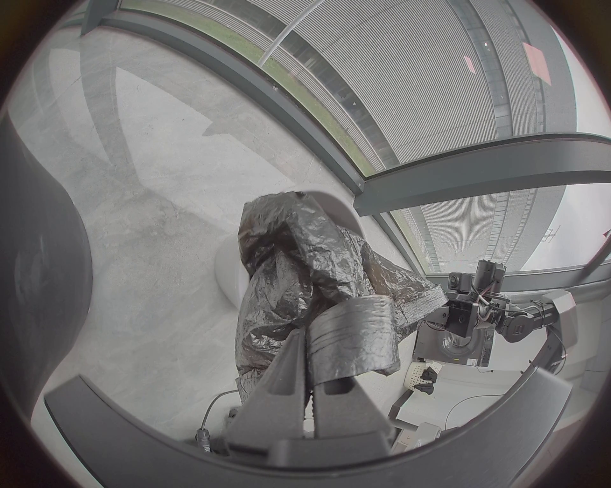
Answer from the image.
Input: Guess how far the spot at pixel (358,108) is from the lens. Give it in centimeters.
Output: roughly 43.5 centimetres
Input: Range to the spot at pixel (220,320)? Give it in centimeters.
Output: roughly 31.9 centimetres
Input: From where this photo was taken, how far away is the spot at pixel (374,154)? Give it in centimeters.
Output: roughly 57.6 centimetres
